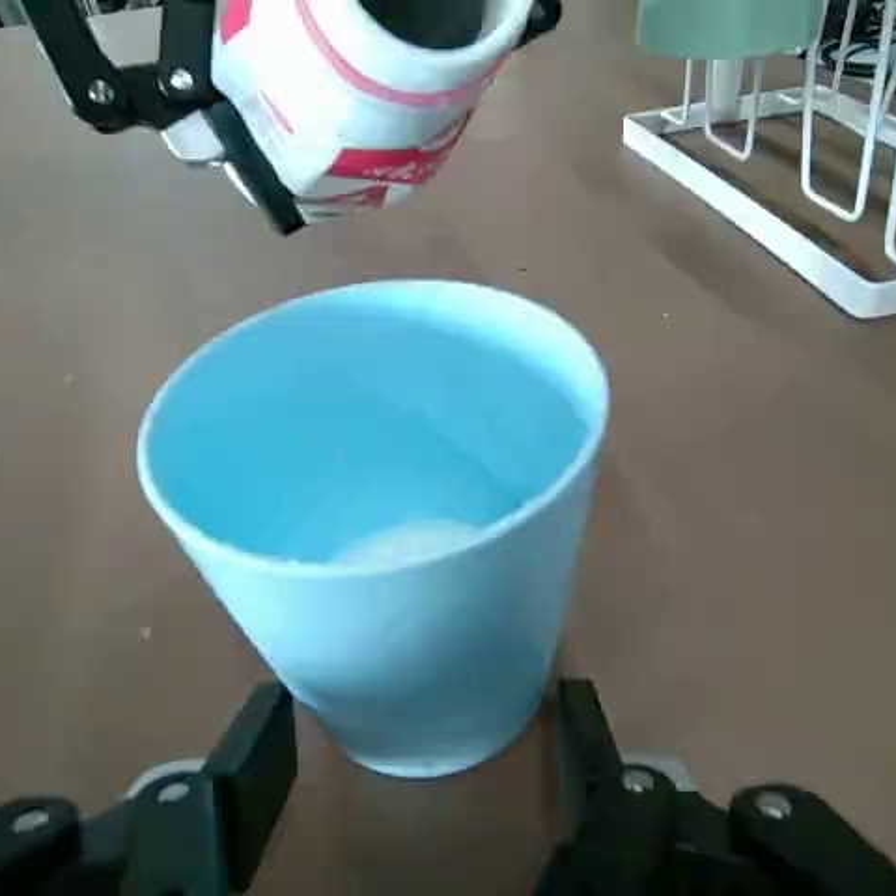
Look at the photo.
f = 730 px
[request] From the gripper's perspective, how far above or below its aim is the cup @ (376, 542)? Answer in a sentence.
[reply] According to the wrist camera, the cup @ (376, 542) sits relative to the claw's center line at 30 mm up.
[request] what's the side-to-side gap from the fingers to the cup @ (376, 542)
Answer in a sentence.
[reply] In the left-right direction, the cup @ (376, 542) is displaced from the claw by 14 mm to the left.
